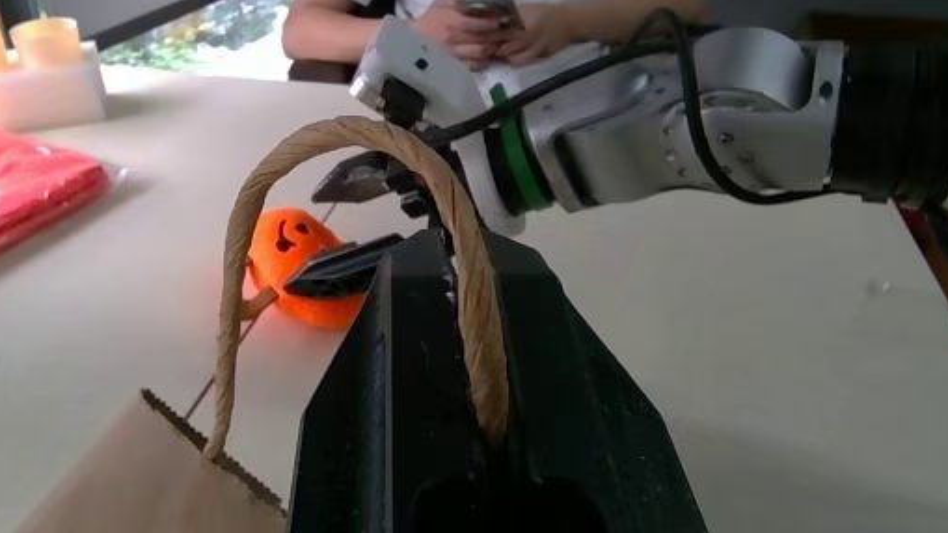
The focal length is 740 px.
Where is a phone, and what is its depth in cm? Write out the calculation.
Pixel: (498, 10)
Opposite edges: (458, 8), (519, 13)
Apparent span = √((519 - 458)² + (13 - 8)²) = 61 px
Real span ≈ 8.0 cm
Depth = focal length × real span / apparent span = 740 × 8.0 / 61 = 97.0 cm
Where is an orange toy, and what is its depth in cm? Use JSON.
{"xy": [287, 235], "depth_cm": 41.4}
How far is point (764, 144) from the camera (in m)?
0.281
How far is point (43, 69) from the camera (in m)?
0.663
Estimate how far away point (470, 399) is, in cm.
6.4
